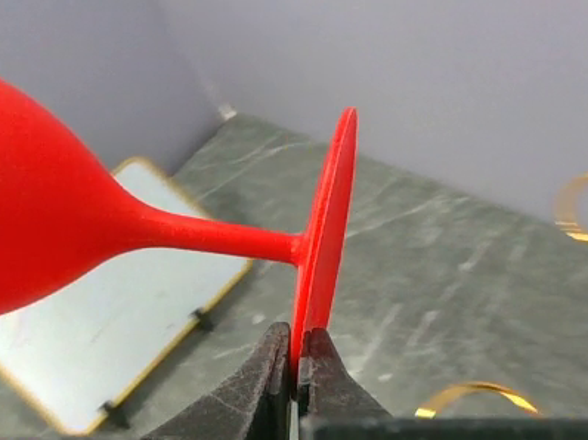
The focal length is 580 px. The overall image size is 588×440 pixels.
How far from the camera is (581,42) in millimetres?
447

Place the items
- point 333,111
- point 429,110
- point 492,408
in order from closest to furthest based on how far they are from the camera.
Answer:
point 492,408 < point 429,110 < point 333,111

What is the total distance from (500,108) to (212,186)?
46.4 cm

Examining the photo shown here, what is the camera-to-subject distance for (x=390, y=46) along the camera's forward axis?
0.610 m

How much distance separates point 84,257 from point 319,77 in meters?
0.630

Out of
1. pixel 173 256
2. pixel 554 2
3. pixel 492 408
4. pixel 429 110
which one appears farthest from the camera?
pixel 173 256

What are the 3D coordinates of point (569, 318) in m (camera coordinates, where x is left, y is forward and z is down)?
(-0.274, 0.557, 0.097)

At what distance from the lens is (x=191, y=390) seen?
0.672m

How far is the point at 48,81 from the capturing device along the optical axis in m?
0.803

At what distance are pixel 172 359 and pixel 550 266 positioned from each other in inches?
17.78

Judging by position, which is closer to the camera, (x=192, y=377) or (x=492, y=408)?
(x=492, y=408)

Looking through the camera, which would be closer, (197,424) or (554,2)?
(197,424)

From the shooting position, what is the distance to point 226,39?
830mm

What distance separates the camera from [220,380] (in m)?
0.663

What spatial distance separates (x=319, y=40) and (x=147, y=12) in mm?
318

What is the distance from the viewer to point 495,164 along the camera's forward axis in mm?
626

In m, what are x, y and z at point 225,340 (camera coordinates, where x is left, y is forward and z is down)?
(0.082, 0.697, 0.145)

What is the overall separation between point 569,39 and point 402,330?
323 mm

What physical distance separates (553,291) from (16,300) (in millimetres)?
551

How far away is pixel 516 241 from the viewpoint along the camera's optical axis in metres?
0.635

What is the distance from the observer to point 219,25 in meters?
0.817

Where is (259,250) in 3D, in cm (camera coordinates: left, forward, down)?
(0.9, 14.9, 0.8)

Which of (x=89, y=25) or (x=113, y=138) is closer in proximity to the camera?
(x=89, y=25)
